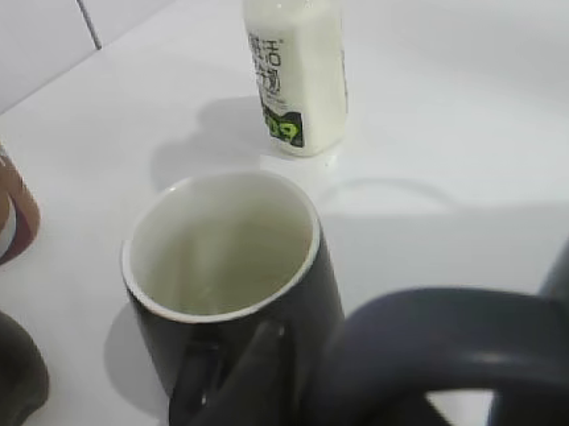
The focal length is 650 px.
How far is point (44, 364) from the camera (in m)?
0.310
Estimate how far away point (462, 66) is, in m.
0.452
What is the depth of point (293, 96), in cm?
36.9
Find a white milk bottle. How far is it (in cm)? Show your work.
Location: (295, 33)
Opposite edges: (247, 35), (342, 27)
Apparent size = sqrt((342 - 247)^2 + (35 - 27)^2) = 95 px
Real size ≈ 5.2 cm
Distance from the camera = focal length * real size / apparent size = 650 * 5.2 / 95 = 35.6 cm
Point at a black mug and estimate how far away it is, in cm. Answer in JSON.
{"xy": [227, 259], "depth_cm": 31.1}
